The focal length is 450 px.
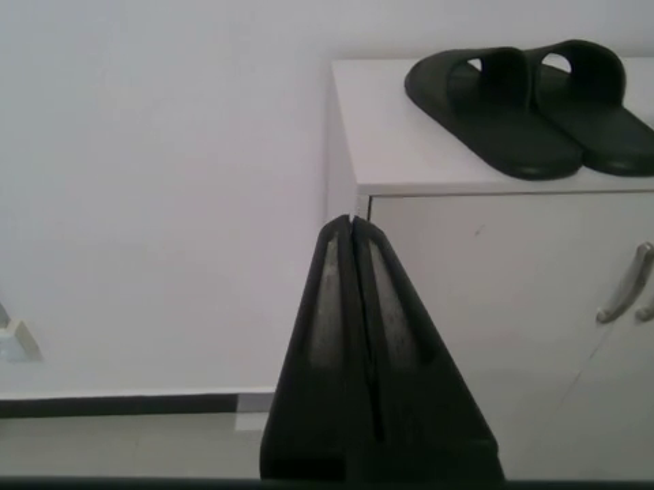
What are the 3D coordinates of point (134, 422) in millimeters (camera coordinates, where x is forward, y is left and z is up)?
(861, 382, -352)

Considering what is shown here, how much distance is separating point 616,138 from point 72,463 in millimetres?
966

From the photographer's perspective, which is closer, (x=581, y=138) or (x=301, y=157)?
(x=581, y=138)

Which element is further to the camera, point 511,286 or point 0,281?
point 0,281

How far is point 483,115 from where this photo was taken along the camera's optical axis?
1.090 ft

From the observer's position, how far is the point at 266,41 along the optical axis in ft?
1.569

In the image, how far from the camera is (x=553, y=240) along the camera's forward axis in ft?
1.061

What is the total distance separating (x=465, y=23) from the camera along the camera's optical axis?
0.486 m

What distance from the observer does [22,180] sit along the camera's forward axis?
1.800ft

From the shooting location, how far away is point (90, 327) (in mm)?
720

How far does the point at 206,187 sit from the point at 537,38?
0.427m

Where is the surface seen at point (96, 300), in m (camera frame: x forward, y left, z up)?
(0.682, 0.361, -0.087)

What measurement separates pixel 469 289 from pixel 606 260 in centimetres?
10.6

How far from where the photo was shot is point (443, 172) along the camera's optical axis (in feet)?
0.951

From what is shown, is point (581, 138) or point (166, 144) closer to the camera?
point (581, 138)

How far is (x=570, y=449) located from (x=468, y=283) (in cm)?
36.9

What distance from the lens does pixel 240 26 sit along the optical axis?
0.467 meters
